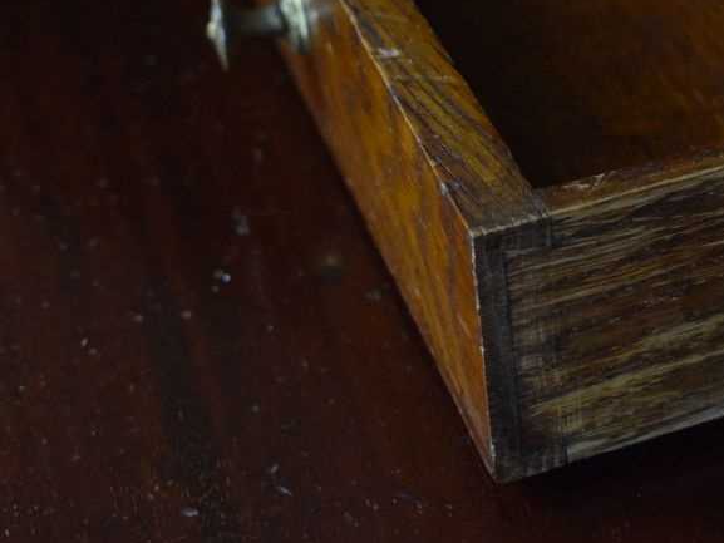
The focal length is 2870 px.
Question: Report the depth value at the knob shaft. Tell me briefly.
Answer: It's 47.7 cm away.

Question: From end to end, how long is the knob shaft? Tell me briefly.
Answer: About 1.8 cm, I think.

